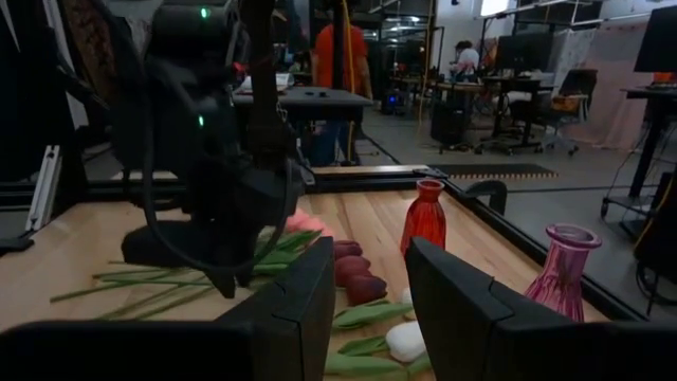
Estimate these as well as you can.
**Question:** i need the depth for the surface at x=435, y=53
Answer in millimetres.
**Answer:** roughly 4924 mm

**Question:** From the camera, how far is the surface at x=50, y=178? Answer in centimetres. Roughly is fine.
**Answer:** roughly 55 cm

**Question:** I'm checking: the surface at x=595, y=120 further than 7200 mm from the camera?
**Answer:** nope

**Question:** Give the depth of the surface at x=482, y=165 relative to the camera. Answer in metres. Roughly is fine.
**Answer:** roughly 3.51 m

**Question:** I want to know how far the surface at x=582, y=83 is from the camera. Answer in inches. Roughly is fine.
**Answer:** roughly 157 in

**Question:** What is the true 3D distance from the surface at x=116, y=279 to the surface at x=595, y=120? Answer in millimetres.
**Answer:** roughly 5018 mm

